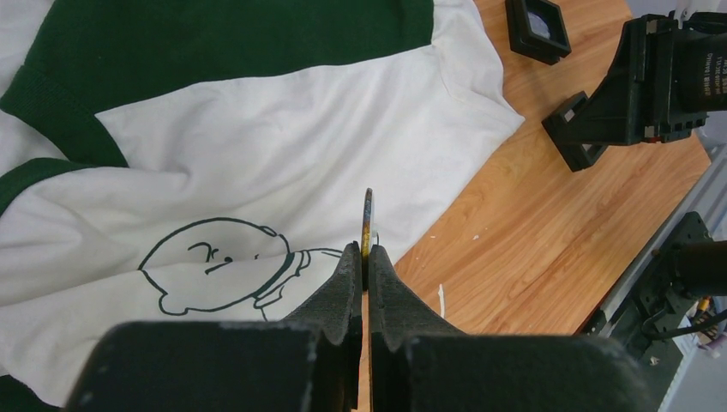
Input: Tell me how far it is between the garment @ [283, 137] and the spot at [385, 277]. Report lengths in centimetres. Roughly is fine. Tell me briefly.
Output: 18 cm or so.
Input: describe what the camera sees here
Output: A white and dark green garment with a cartoon line drawing lies on a wood-grain table, with black gripper fingers in the foreground and other black robot hardware at the right.
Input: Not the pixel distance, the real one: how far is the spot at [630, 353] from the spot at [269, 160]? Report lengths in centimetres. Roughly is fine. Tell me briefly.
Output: About 42 cm apart.
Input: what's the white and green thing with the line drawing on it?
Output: It looks like a piece of clothing, probably a sweatshirt or similar top, with a cartoon printed on it.
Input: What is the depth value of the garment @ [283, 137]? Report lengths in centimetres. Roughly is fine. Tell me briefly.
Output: Roughly 26 cm from the viewpoint.
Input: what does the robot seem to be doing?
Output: It looks like it's handling a garment laid on a table, maybe to fold or straighten it.
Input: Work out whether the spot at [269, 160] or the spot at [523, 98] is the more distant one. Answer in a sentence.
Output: I think the spot at [523, 98].
